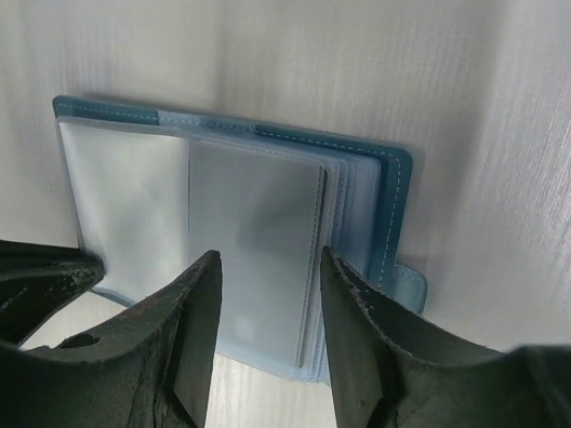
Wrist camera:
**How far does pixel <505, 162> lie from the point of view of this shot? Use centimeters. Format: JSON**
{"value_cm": 12.7}

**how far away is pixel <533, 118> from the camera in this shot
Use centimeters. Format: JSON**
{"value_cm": 12.0}

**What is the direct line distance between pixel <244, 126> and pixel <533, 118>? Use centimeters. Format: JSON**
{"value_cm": 9.5}

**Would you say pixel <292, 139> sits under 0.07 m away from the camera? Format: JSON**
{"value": false}

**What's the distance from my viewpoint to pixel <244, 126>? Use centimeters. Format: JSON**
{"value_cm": 15.9}

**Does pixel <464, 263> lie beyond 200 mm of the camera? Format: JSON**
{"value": false}

